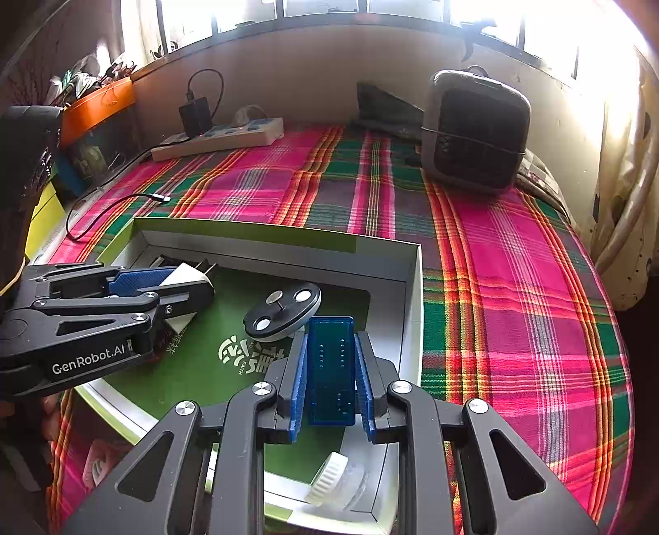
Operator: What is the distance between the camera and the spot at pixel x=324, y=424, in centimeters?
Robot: That's 9.9 centimeters.
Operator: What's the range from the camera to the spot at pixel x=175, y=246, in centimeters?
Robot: Estimated at 19.0 centimeters.
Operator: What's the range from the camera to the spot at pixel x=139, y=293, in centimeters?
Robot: Roughly 10.5 centimeters.
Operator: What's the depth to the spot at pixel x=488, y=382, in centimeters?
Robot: The spot at pixel x=488, y=382 sits about 11.7 centimeters away.
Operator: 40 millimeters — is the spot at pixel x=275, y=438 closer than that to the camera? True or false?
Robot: false
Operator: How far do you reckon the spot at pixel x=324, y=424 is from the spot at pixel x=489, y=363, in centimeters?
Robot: 10.5 centimeters or so.
